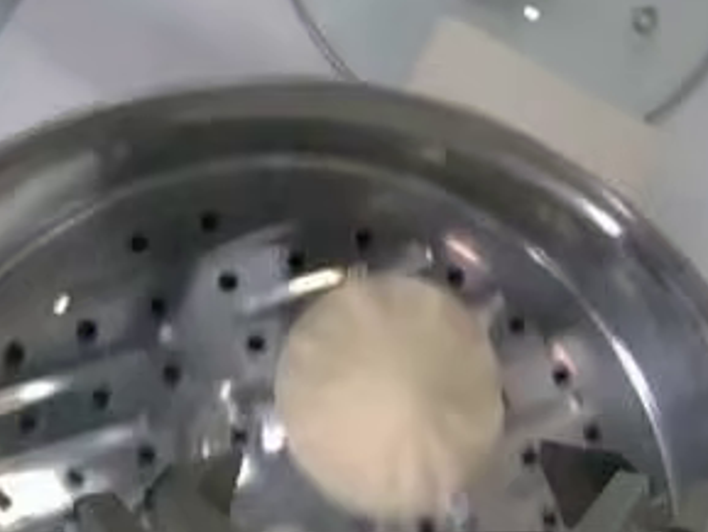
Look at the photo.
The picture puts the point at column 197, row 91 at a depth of twenty-one centimetres.
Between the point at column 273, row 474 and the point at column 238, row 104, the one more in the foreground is the point at column 238, row 104.
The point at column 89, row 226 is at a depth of twenty-eight centimetres.
